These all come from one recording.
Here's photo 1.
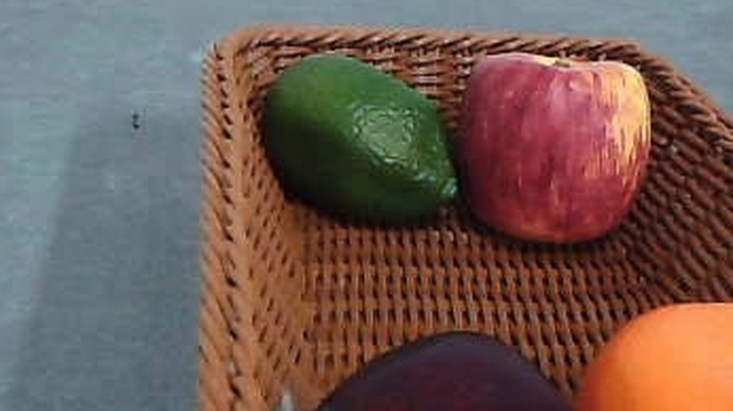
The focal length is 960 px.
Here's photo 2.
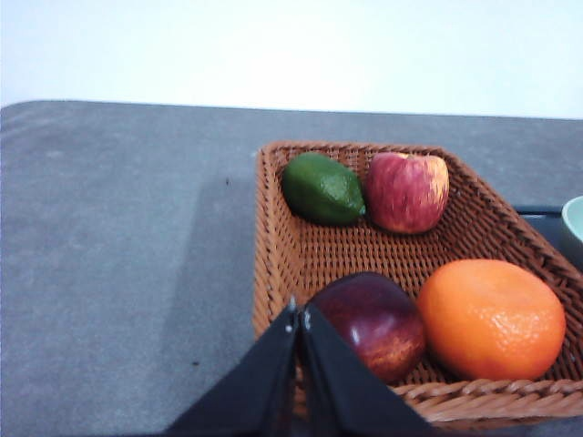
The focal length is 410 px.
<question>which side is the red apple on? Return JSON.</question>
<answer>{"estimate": "right"}</answer>
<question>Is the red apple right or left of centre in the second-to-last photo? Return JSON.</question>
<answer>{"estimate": "right"}</answer>
